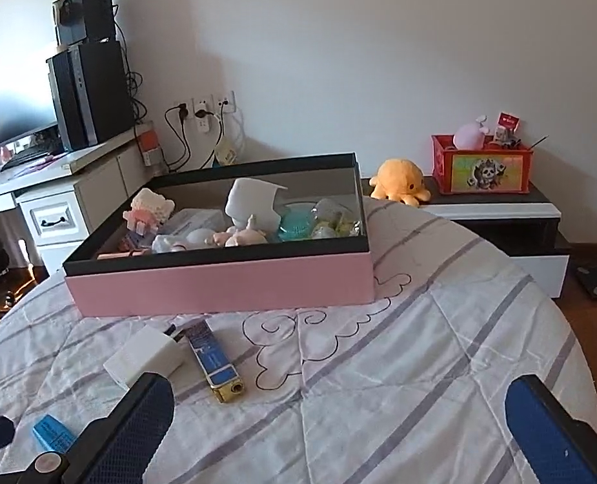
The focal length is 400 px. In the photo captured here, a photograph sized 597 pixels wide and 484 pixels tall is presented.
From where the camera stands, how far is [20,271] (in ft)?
6.71

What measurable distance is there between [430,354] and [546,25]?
4.884 ft

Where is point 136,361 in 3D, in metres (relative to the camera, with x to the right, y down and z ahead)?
(-0.114, 0.081, 0.251)

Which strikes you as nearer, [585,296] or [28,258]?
[585,296]

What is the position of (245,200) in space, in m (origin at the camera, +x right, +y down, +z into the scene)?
(-0.051, -0.040, 0.378)

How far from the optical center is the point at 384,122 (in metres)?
1.39

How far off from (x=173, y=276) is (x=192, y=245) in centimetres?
3.7

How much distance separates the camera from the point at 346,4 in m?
1.21

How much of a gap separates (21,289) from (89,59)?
1.52 m

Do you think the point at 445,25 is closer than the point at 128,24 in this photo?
Yes

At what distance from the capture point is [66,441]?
0.20 metres

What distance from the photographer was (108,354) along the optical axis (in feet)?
0.95

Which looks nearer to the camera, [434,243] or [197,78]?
[434,243]

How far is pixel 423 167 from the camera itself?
143.7 cm

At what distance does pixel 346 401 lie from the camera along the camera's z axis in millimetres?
222

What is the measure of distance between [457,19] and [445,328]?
4.367ft

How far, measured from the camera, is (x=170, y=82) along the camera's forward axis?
1420 millimetres
